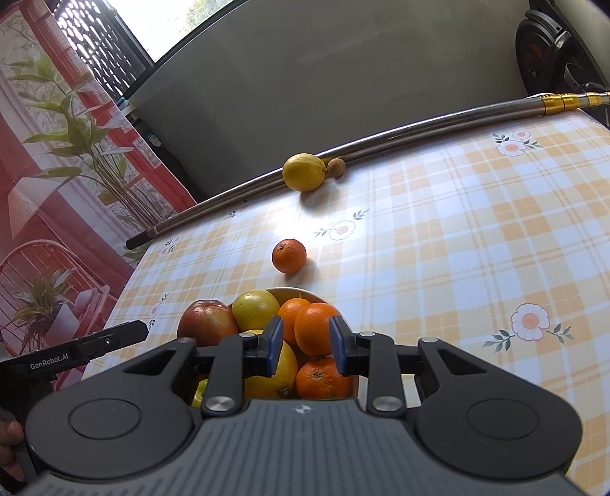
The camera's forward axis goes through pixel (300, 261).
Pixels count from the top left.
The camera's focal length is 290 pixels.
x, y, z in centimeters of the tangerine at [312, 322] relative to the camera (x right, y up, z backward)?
(0.6, -4.8, -18.9)
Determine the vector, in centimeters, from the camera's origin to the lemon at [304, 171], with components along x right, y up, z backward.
(0.2, 11.1, -38.4)
